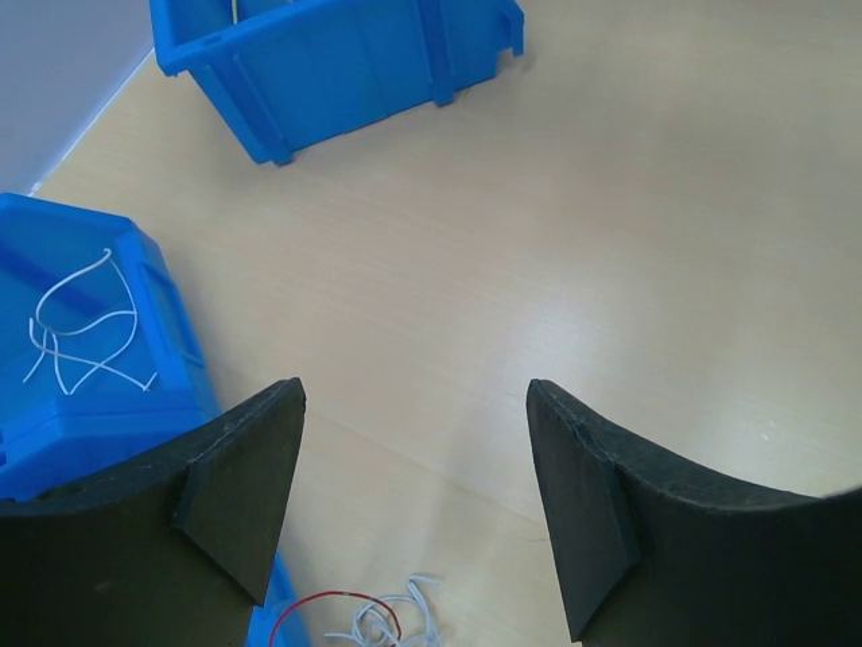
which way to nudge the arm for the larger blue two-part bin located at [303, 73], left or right left
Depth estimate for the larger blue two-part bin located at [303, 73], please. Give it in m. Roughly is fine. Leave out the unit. 0.36
